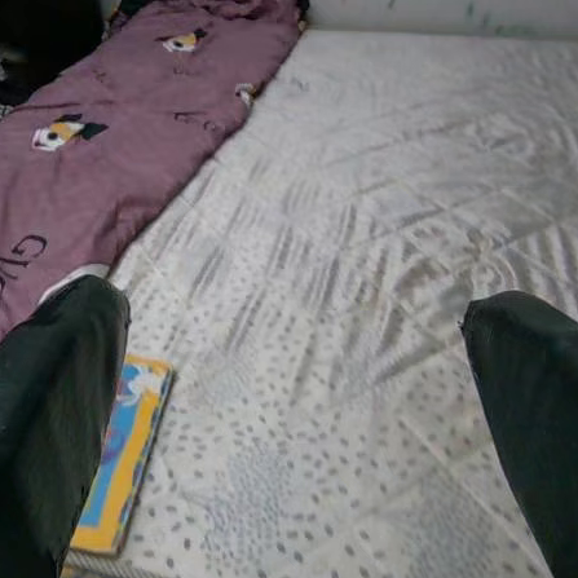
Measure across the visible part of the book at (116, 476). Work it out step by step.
Real size ~ 18.4 cm
Edge pixels: (95, 552), (151, 360)
Size in the image = sqrt((151 - 95)**2 + (552 - 360)**2) = 200 px
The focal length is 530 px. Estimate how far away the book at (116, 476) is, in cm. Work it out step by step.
Distance from the camera = focal length * real size / size in the image = 530 * 18.4 / 200 = 48.8 cm
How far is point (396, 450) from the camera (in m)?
0.458
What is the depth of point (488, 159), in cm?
82.8
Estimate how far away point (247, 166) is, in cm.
83.8
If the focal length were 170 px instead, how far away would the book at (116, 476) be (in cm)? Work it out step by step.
Distance from the camera = focal length * real size / size in the image = 170 * 18.4 / 200 = 15.6 cm
